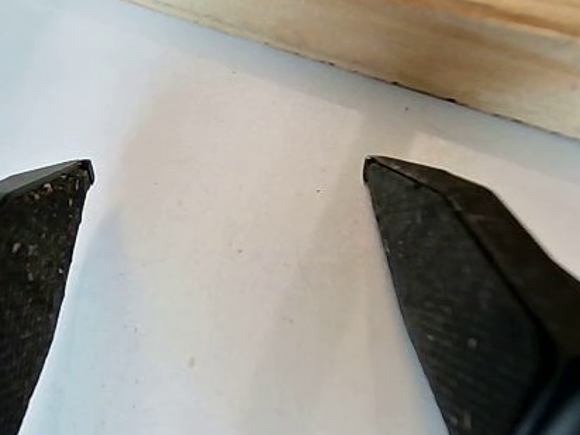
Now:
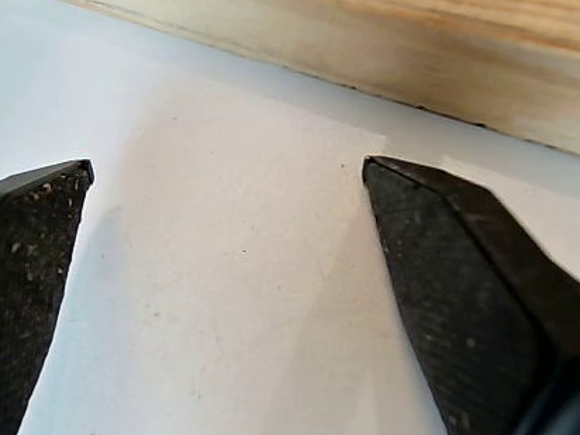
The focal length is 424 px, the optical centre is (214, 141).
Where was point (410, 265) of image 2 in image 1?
on the gripper
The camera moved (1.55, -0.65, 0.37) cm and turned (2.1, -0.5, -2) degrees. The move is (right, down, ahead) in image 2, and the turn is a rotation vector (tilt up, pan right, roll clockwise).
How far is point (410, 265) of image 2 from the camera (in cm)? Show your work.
In image 1: it moves with the camera, so can't triangulate
Depth by eye ≈ 7.6 cm
